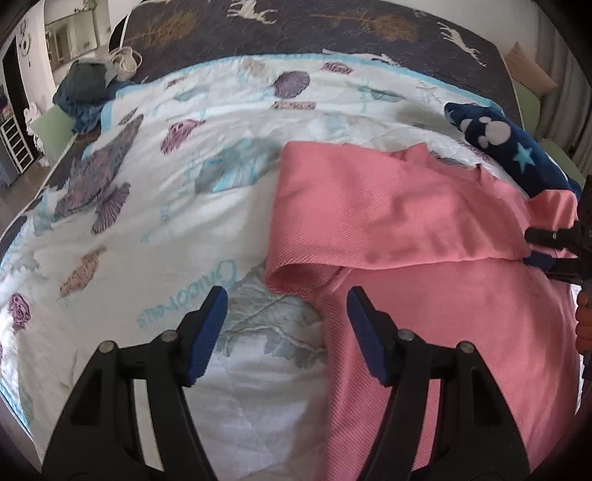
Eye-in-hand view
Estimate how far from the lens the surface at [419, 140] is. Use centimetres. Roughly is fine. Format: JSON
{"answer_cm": 29}
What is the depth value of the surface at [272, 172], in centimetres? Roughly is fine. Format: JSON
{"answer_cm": 22}
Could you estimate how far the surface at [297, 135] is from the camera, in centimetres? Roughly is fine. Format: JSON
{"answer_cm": 27}
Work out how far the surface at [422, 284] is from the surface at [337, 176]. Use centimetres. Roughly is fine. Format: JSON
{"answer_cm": 11}
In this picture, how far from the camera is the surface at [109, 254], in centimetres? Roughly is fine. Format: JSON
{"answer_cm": 23}
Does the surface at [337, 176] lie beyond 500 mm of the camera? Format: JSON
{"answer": false}
